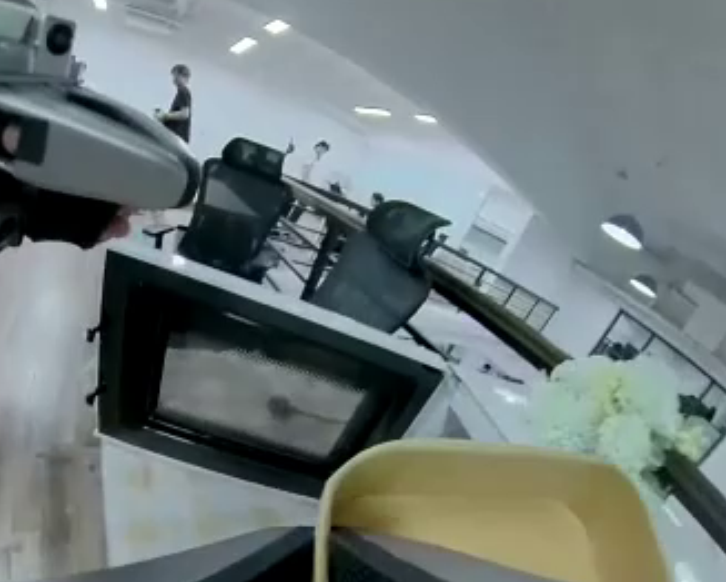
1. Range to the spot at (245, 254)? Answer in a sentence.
The picture puts the spot at (245, 254) at a depth of 181 cm.
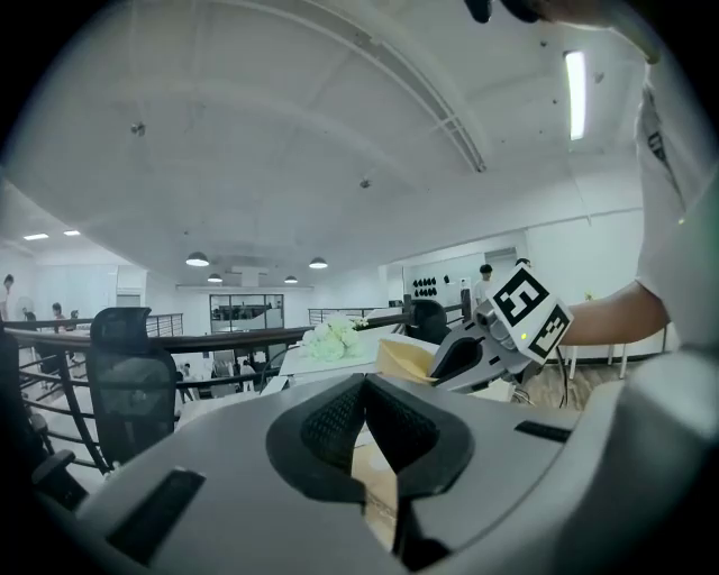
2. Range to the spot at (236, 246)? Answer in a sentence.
The picture puts the spot at (236, 246) at a depth of 510 cm.
